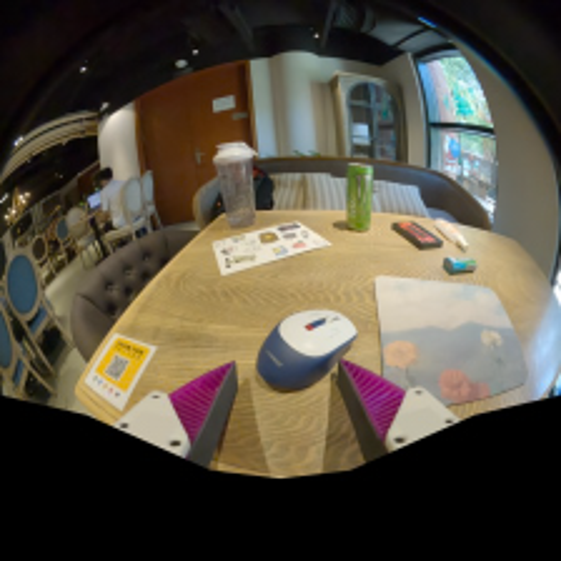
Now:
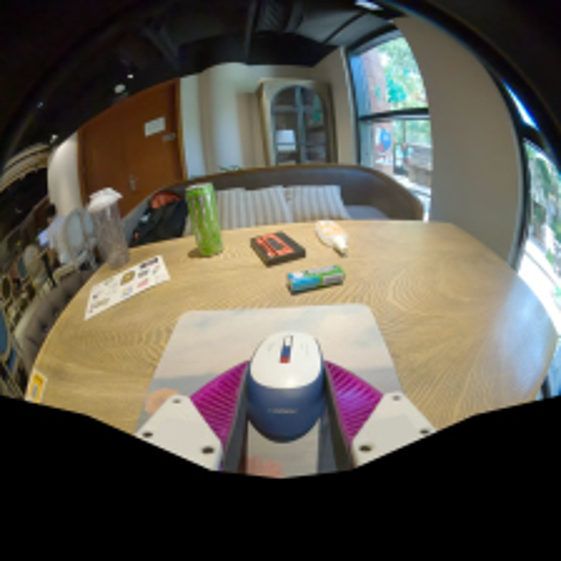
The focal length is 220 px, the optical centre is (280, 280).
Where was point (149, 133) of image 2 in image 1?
[217, 110]
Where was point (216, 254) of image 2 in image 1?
[366, 230]
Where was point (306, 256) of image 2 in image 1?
[443, 246]
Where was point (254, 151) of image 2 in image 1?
[327, 140]
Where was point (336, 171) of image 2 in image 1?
[415, 172]
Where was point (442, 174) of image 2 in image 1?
[505, 192]
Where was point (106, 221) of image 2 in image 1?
[240, 177]
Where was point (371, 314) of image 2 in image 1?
[496, 296]
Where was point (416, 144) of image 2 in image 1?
[483, 158]
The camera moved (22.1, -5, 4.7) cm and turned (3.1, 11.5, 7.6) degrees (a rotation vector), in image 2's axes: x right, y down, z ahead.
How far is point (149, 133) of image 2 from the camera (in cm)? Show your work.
Same point in image 1: (217, 110)
Lens distortion: too large to triangulate
Estimated depth ≈ 217.6 cm
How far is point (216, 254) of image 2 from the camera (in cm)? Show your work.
Same point in image 1: (366, 230)
Lens distortion: too large to triangulate
Estimated depth ≈ 45.8 cm
